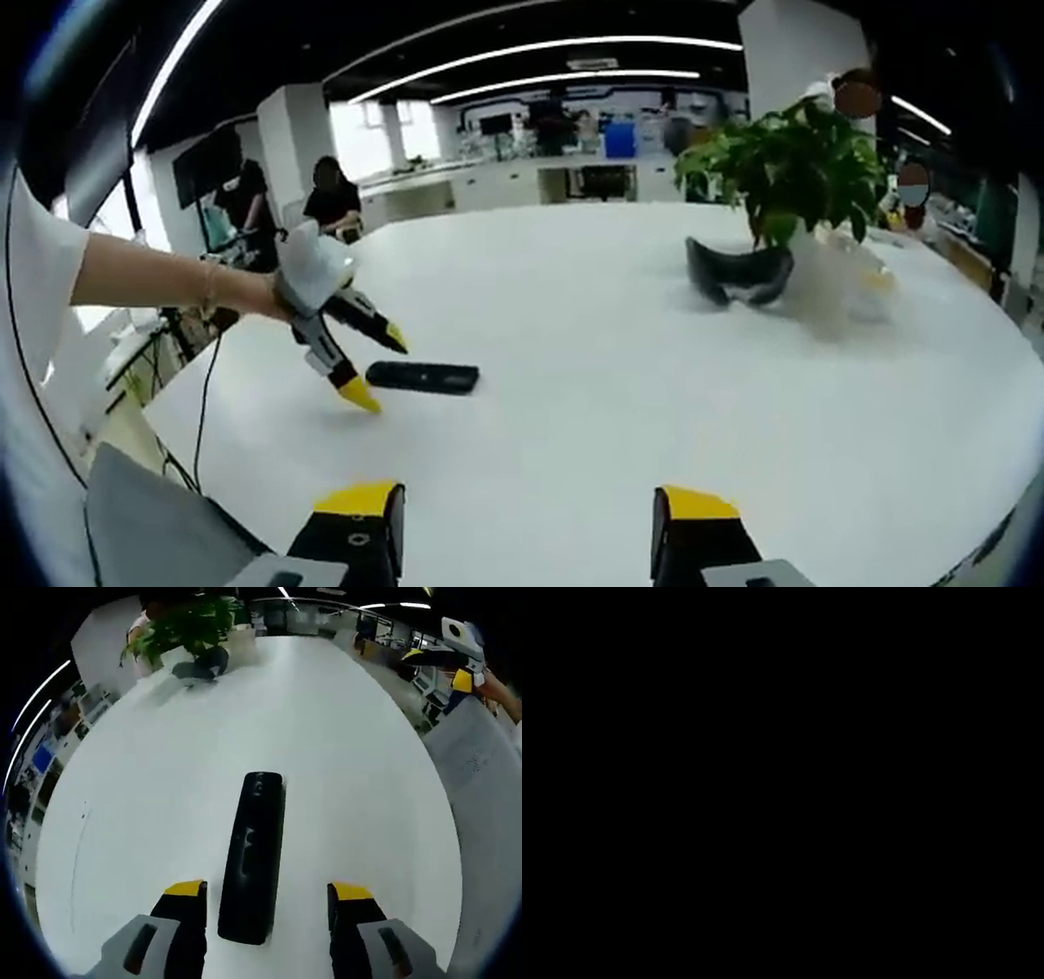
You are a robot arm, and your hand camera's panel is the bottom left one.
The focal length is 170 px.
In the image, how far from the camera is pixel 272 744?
213 mm

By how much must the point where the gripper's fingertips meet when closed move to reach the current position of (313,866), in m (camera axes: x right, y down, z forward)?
(0.040, 0.010, 0.012)

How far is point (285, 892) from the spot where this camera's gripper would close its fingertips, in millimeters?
32

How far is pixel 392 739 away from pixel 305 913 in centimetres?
26.6

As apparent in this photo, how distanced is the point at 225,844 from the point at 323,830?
0.296 ft

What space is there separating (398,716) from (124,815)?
50.3 cm

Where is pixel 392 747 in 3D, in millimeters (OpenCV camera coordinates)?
(182, -71, 202)

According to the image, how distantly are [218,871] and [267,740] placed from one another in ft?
0.539

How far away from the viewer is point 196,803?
6.91 inches

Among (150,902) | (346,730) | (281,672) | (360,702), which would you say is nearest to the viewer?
(150,902)

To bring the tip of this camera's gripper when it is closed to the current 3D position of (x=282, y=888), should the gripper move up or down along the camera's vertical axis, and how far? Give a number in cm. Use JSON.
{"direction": "down", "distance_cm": 2.6}

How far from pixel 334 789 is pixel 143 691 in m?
0.783

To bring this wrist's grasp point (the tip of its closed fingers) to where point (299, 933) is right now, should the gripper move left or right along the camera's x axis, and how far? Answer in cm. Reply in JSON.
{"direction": "right", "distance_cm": 2.7}

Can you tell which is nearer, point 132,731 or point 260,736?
point 260,736

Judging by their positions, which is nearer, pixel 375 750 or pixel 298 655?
pixel 375 750

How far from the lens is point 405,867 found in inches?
4.82

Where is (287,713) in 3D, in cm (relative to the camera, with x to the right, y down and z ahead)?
(2.8, -13.1, 24.9)

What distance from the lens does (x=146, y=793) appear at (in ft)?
0.617

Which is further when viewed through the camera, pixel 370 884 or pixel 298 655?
pixel 298 655

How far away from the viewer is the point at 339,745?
0.207 m

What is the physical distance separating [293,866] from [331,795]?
81 mm

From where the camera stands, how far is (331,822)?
0.510 ft

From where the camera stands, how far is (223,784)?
0.608 feet

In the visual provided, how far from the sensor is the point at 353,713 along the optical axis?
24.8 centimetres

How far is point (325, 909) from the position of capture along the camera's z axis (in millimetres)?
116

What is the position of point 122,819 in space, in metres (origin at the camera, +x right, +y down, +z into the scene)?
(-0.202, 0.031, 0.170)

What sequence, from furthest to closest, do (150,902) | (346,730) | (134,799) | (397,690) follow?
1. (397,690)
2. (346,730)
3. (134,799)
4. (150,902)
